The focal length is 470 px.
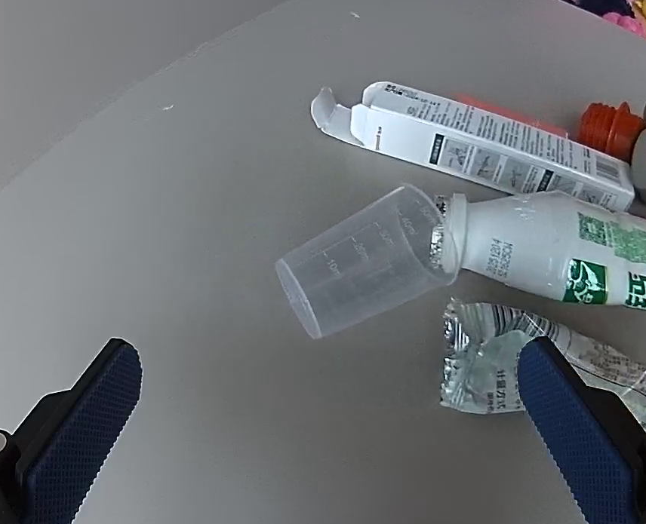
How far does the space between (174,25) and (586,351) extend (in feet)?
0.972

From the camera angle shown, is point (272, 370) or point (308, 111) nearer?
point (272, 370)

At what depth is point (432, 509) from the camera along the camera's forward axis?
0.139 metres

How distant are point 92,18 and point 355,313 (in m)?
0.214

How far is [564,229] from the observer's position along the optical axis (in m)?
0.156

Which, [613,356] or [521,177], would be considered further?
[521,177]

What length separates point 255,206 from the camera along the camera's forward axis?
8.43 inches

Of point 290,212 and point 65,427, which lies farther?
point 290,212

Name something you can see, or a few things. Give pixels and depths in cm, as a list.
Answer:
- table (179, 198): 21.6 cm

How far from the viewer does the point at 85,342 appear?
6.71 inches

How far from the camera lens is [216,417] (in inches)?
6.18

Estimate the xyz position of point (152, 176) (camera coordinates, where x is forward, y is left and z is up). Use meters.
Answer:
(0.224, 0.088, 0.042)

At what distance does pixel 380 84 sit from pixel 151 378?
0.586ft

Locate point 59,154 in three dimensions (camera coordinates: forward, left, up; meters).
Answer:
(0.233, 0.152, 0.059)

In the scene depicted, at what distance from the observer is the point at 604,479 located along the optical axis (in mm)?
65

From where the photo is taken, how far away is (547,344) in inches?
3.93

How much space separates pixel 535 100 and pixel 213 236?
0.226 metres

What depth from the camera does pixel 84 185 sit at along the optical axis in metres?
0.220
